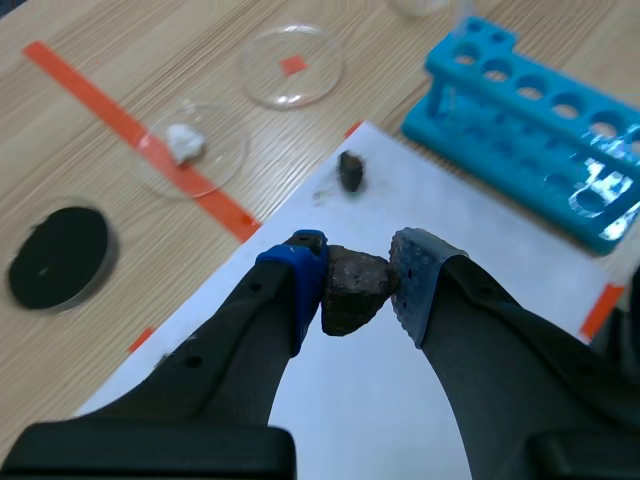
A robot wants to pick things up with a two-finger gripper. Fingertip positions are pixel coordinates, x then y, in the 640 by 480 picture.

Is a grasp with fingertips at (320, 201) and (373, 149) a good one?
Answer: Yes

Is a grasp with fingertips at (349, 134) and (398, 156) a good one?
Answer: No

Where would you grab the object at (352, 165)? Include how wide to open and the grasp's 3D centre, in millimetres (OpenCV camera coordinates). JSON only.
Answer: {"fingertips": [[323, 178], [376, 175]], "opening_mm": 38, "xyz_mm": [19, -51, 286]}

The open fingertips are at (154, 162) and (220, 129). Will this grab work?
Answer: Yes

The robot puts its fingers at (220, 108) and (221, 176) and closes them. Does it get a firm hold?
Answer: No

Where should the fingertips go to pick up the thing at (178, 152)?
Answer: [[160, 161], [213, 130]]

